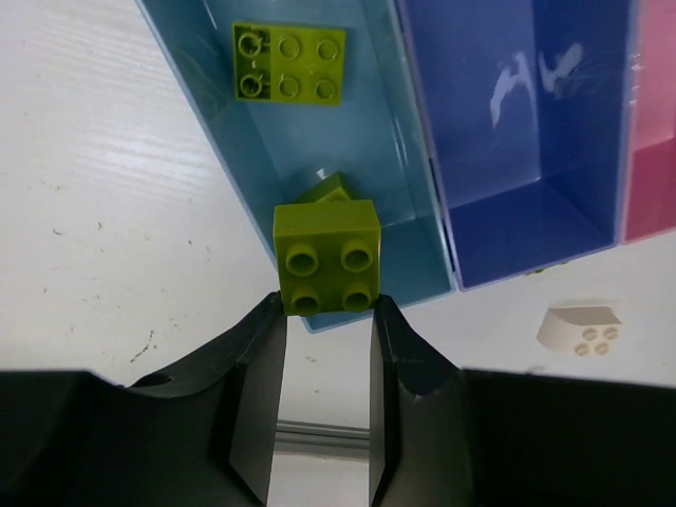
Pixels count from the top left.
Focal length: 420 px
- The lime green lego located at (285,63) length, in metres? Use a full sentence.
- Measured along its longest side, the lime green lego located at (285,63) is about 0.05 m.
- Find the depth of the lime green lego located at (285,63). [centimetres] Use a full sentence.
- The lime green lego located at (285,63) is at a depth of 18 cm.
